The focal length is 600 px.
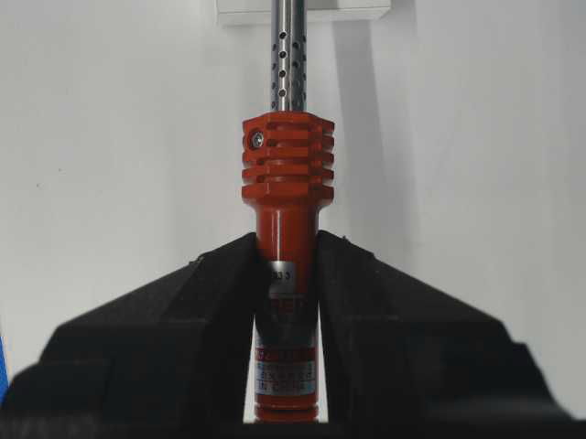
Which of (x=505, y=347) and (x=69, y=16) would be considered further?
(x=69, y=16)

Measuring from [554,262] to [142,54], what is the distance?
16.4 centimetres

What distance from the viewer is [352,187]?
0.682 feet

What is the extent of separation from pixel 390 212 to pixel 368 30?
63mm

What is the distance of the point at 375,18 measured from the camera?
20.3 centimetres

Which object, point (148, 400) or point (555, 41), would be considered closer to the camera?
point (148, 400)

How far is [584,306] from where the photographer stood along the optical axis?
222 mm

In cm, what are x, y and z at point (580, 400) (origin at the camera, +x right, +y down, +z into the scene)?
(11.1, 6.6, 22.6)

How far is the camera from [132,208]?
201 millimetres

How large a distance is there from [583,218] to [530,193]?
23mm

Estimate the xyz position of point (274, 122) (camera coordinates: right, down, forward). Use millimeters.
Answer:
(-4, -26, 148)

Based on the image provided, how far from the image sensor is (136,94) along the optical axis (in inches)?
7.79

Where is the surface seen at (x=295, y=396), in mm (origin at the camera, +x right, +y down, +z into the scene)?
(1, 41, 144)

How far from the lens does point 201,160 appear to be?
0.202 m

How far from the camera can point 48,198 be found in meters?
0.198

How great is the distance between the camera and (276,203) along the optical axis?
5.82 inches

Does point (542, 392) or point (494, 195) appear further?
point (494, 195)

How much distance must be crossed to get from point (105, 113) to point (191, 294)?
0.393ft

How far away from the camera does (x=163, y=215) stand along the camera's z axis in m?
0.202

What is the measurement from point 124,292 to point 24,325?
0.035m

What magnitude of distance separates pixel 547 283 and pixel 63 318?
6.80 inches
